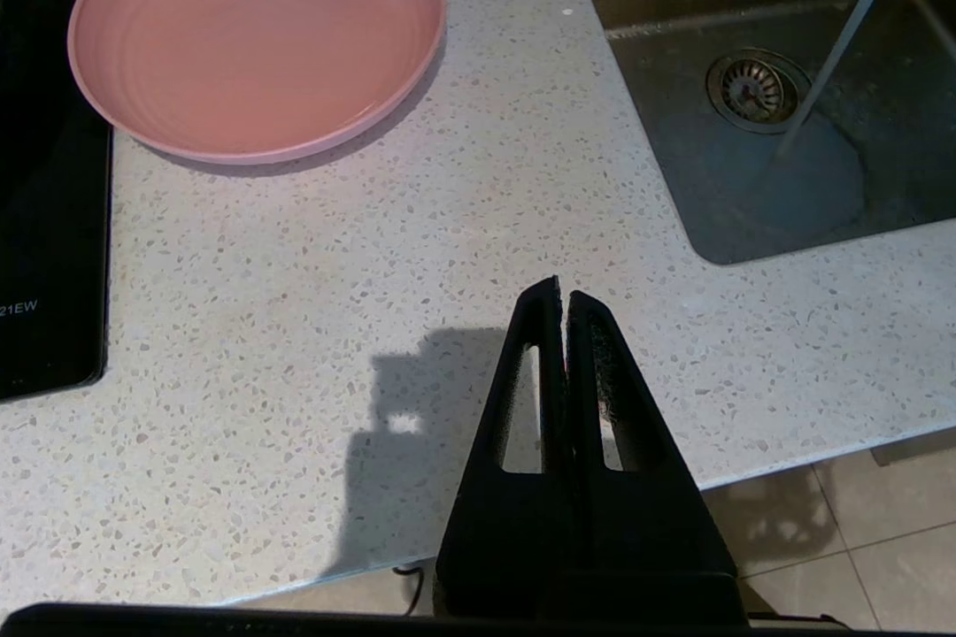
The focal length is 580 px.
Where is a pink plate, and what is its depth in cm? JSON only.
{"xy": [252, 75], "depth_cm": 33.8}
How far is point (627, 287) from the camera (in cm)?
29.4
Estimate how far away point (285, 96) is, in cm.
33.2
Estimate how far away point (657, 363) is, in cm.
28.0
